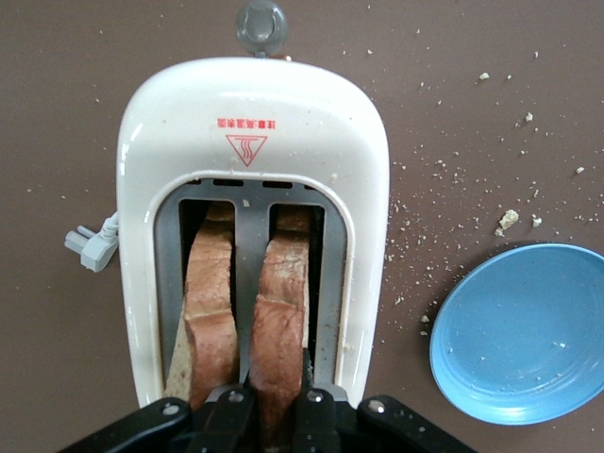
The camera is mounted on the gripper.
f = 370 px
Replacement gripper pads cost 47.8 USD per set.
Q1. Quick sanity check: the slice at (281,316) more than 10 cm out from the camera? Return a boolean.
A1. true

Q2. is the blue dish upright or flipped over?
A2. upright, open side up

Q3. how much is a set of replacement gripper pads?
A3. A set of replacement gripper pads costs 47.8 USD.

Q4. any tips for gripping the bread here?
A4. Squeeze it lightly and lift straight up so it doesn't crush or tear.

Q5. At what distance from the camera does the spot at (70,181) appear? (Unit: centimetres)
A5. 31.4

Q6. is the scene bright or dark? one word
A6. Bright

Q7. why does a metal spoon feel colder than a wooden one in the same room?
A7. Metal conducts heat away from your hand faster than wood does.

